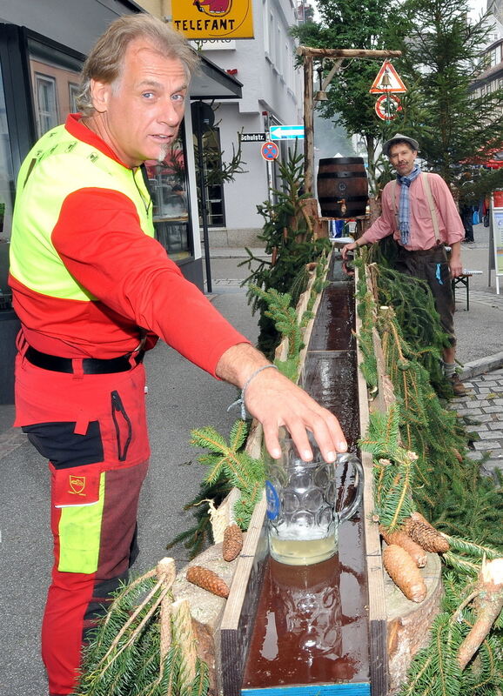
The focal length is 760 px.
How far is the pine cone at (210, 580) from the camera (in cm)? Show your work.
Edges: (187, 570), (229, 591)
Real size ≈ 11.5 cm
Size in pixels = √((229 − 187)² + (591 − 570)²) = 47 px
Depth = focal length × real size ÷ size in pixels = 760 × 11.5 ÷ 47 = 186.0 cm
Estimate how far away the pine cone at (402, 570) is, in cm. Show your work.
Edges: (385, 545), (423, 600)
Real size ≈ 15.6 cm
Size in pixels = √((423 − 385)² + (600 − 545)²) = 67 px
Depth = focal length × real size ÷ size in pixels = 760 × 15.6 ÷ 67 = 177.0 cm
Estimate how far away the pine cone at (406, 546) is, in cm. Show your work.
Edges: (380, 527), (426, 561)
Real size ≈ 14.7 cm
Size in pixels = √((426 − 380)² + (561 − 527)²) = 57 px
Depth = focal length × real size ÷ size in pixels = 760 × 14.7 ÷ 57 = 196.0 cm
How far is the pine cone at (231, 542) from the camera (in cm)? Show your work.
Edges: (233, 523), (230, 562)
Real size ≈ 10.3 cm
Size in pixels = √((233 − 230)² + (562 − 523)²) = 39 px
Depth = focal length × real size ÷ size in pixels = 760 × 10.3 ÷ 39 = 200.7 cm
